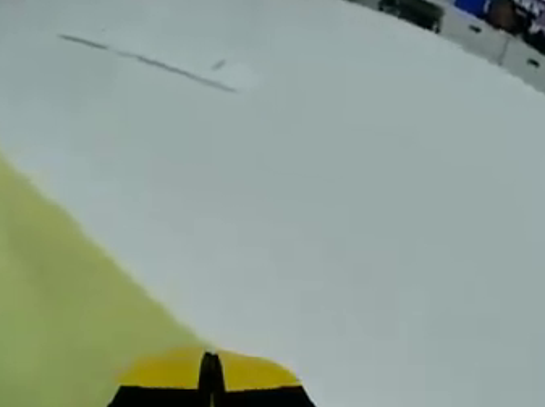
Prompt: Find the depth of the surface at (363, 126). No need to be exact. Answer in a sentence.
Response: The z-distance from the camera to the surface at (363, 126) is 27 cm.

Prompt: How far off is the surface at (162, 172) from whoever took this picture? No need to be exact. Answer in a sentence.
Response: The distance from the camera to the surface at (162, 172) is 20 cm.

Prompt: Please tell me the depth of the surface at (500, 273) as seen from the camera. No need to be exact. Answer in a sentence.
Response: The z-distance from the camera to the surface at (500, 273) is 18 cm.

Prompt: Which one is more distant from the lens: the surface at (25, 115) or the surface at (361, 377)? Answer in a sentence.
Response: Between the surface at (361, 377) and the surface at (25, 115), the one that lies farther from the camera is the surface at (25, 115).

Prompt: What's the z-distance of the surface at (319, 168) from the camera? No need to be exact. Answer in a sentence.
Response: The camera is separated from the surface at (319, 168) by 22 cm.

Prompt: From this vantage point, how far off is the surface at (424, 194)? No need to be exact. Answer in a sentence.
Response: Looking through the camera, the surface at (424, 194) is about 22 cm away.

